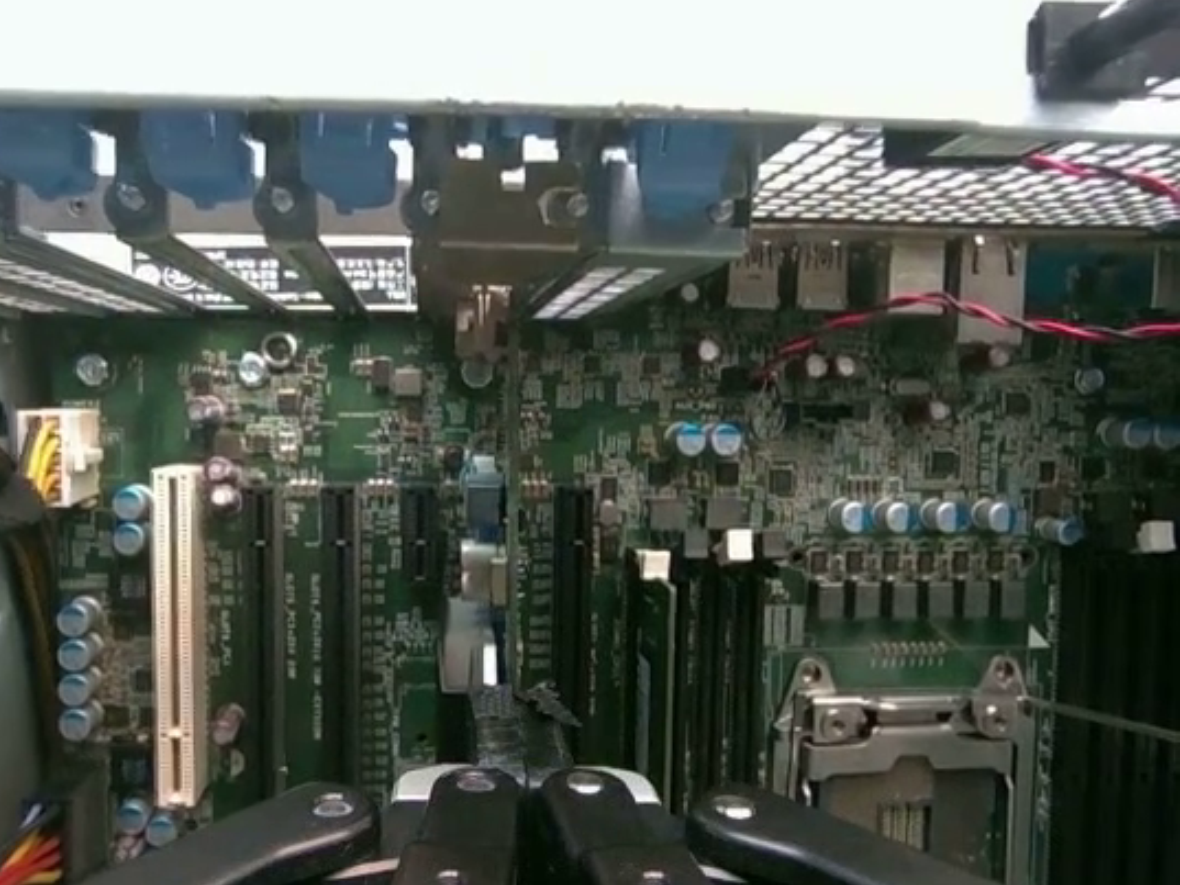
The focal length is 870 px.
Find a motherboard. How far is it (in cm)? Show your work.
Location: (743, 536)
Edge pixels: (59, 536), (1056, 570)
Apparent size = sqrt((1056 - 59)**2 + (570 - 536)**2) = 998 px
Real size ~ 27.2 cm
Depth = focal length * real size / apparent size = 870 * 27.2 / 998 = 23.7 cm
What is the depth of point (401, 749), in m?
0.233
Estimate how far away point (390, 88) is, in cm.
7.8
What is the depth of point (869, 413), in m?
0.235
